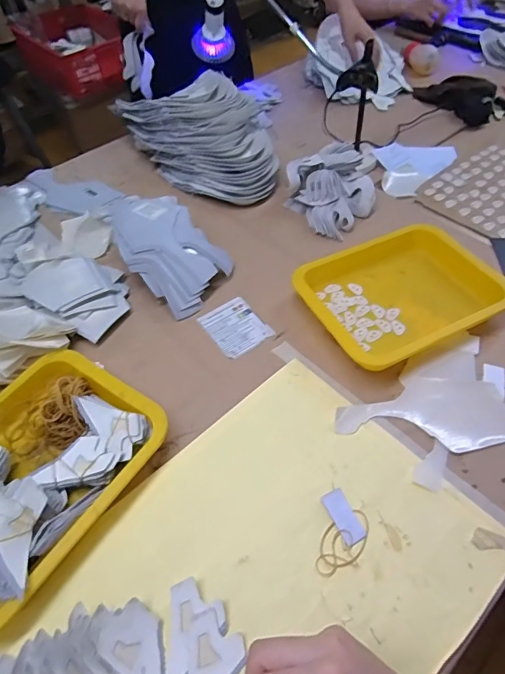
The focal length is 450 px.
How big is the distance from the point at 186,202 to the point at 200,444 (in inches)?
17.59

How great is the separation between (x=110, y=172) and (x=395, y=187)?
540mm

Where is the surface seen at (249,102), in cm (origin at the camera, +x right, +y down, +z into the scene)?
(-0.6, -43.4, 83.2)

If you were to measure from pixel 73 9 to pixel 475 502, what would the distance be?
266.3 centimetres

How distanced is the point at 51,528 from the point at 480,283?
0.575m

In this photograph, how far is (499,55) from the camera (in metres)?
1.117

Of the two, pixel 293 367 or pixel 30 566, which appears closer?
pixel 30 566

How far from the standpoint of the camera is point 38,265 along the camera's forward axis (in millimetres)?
673

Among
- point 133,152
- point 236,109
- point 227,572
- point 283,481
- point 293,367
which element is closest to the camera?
point 227,572

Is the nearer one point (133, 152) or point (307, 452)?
point (307, 452)

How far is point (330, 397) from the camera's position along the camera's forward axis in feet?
1.788

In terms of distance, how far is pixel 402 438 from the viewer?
504 millimetres

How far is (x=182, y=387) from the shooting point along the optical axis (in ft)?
1.832

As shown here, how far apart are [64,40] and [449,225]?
2087mm

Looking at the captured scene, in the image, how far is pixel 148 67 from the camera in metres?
0.999

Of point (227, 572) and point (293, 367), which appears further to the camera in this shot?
point (293, 367)

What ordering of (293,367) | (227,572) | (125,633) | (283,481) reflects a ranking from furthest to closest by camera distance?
(293,367), (283,481), (227,572), (125,633)

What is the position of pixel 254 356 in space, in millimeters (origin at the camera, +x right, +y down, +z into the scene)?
(3, 25, 584)

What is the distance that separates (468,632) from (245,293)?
456 mm

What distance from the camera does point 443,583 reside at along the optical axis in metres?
0.419

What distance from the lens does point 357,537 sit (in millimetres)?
445

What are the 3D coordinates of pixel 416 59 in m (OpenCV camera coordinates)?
(0.407, -0.688, 1.099)

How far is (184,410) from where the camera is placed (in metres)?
0.541
